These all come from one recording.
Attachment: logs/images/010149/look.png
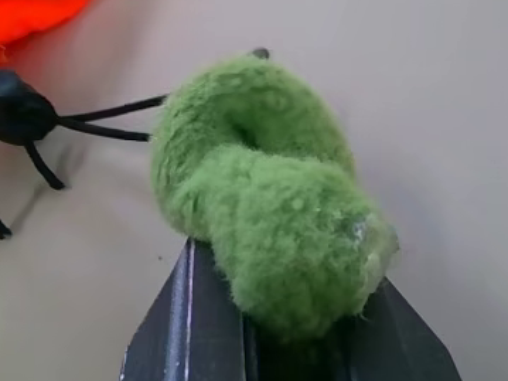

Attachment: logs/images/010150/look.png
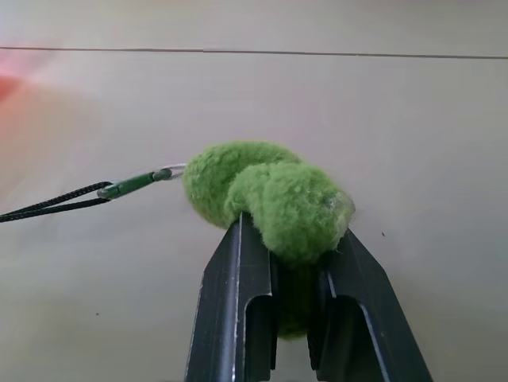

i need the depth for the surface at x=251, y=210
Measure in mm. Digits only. 76
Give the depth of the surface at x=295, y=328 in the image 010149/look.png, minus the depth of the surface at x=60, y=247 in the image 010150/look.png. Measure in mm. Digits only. -59
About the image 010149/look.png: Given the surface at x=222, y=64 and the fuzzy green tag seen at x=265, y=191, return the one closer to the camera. fuzzy green tag seen at x=265, y=191
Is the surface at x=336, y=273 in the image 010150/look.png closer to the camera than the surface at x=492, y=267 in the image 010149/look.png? yep
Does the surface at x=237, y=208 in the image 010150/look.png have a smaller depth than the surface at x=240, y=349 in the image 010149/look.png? nope
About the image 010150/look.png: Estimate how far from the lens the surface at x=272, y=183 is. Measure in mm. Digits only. 72
